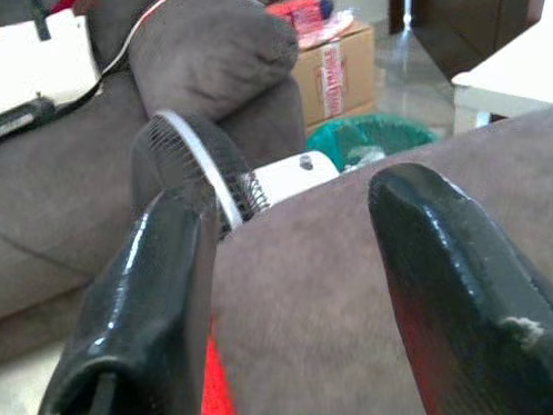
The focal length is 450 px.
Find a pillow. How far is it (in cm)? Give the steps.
Location: (210, 49)
Edges: (140, 92), (266, 13)
Apparent size = sqrt((266 - 140)^2 + (92 - 13)^2) = 149 px
True size: about 24.4 cm
Depth = focal length * true size / apparent size = 450 * 24.4 / 149 = 73.7 cm
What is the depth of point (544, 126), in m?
0.340
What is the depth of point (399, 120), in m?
0.892
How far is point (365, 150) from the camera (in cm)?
91.9
